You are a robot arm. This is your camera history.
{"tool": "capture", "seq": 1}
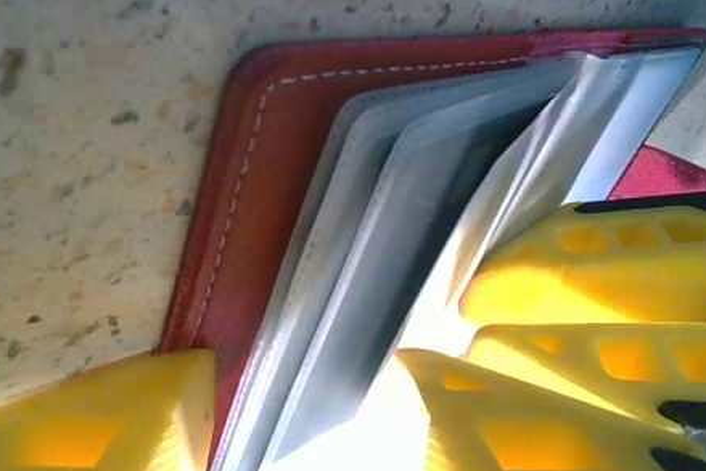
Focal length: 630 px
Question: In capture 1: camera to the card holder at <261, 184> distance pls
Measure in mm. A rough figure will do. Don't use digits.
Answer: seventy-three millimetres

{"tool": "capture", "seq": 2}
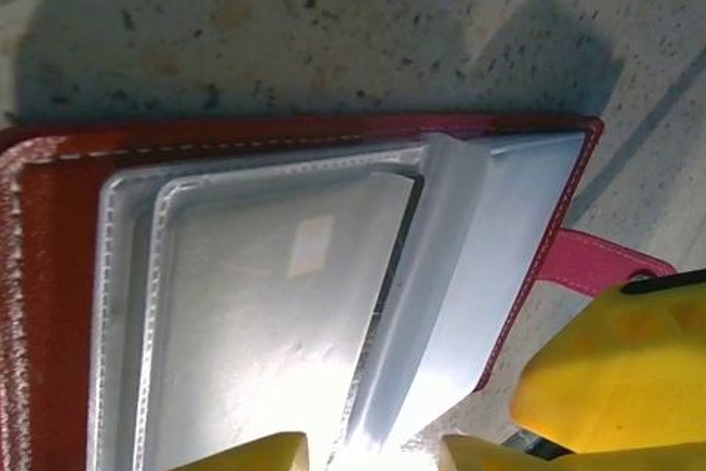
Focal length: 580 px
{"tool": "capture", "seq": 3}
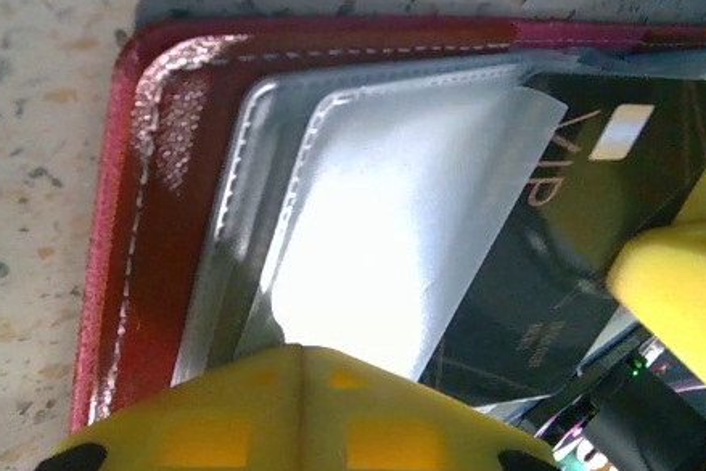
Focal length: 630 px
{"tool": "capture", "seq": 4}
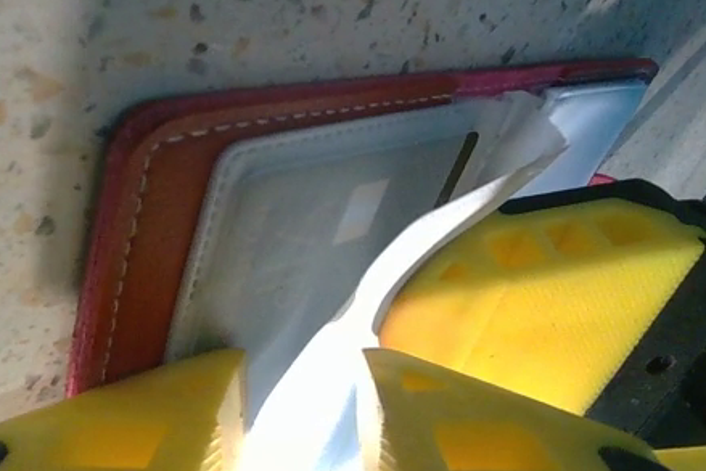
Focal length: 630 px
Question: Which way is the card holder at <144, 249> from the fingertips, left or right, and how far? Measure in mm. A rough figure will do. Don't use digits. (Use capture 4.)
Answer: left by seventeen millimetres

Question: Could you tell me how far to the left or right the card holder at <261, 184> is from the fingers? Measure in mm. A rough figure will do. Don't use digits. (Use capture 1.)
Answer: left by five millimetres

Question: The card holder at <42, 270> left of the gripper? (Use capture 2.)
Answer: yes

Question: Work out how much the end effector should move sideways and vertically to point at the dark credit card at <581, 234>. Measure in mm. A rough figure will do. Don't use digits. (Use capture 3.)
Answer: right by fifty-six millimetres; up by two millimetres

